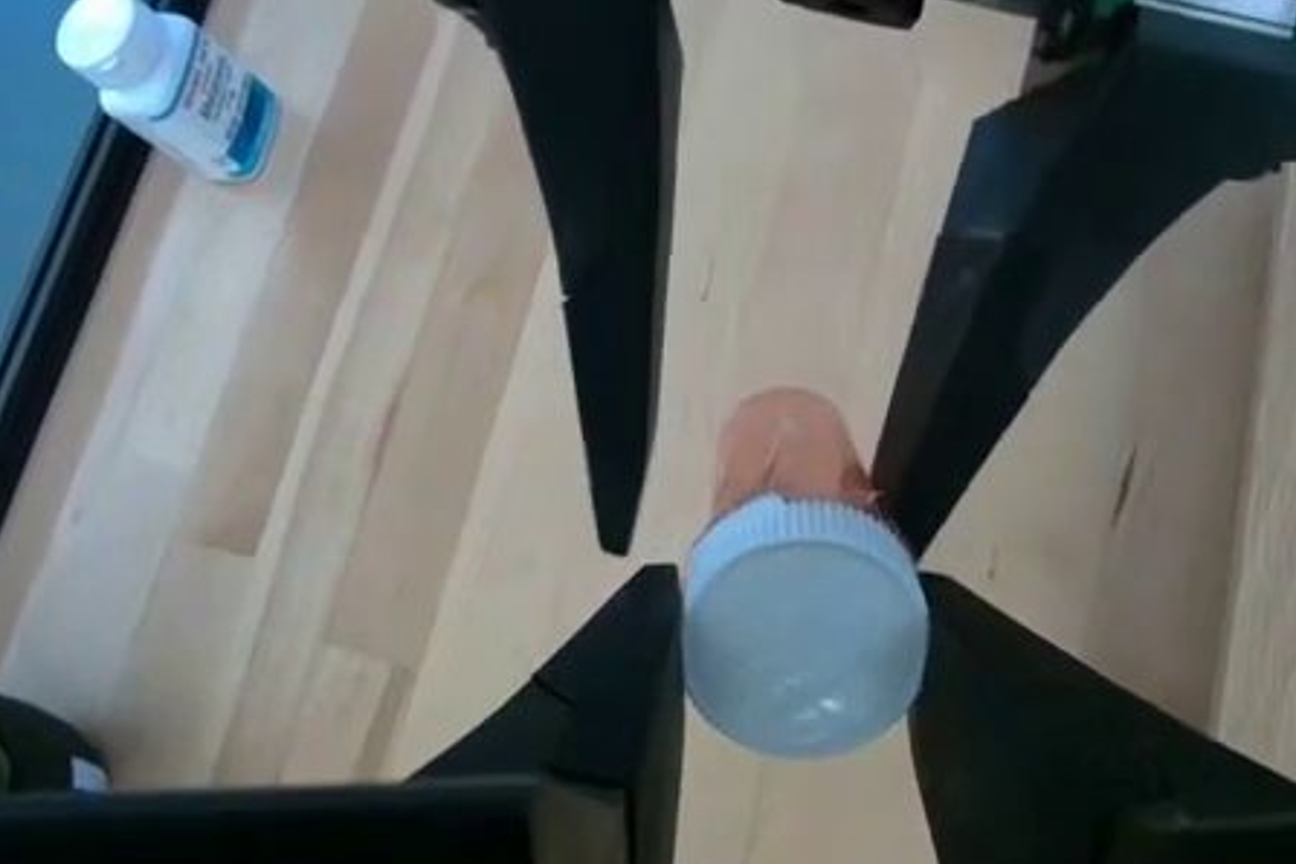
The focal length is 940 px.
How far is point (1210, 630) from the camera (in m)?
0.297
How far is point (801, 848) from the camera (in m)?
0.312
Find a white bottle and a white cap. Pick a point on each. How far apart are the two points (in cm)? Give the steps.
White bottle: at (178, 91), depth ≈ 40.6 cm
White cap: at (804, 592), depth ≈ 9.6 cm
Difference across the image ≈ 30.2 cm
Depth difference = 40.6 − 9.6 = 31.0 cm
Distance = √(difference across the image² + depth difference²) = √(30.2² + 31.0²) = 43.3 cm
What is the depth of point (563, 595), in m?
0.357
